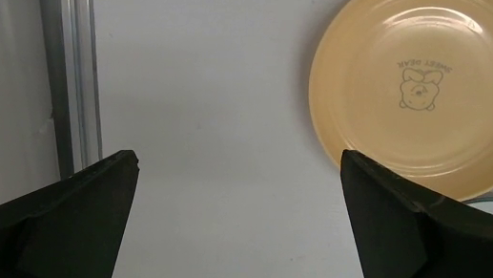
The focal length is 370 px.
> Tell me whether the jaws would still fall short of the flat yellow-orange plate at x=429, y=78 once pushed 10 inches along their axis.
No.
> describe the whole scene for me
A wrist or gripper camera looks at a pale, mostly empty surface, with two dark gripper fingers coming in from the lower left and lower right. A shiny yellow-orange plate with a small bear drawing sits at the upper right, partly cut off by the frame. A metallic and dark strip runs along the left side.
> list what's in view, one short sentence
A yellow-orange plate with a bear drawing, two dark gripper fingers, a pale surface and a metallic strip on the left.
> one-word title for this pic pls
Plate
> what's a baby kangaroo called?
A joey
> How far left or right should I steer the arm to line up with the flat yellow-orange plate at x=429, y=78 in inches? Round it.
Right by 6 inches.
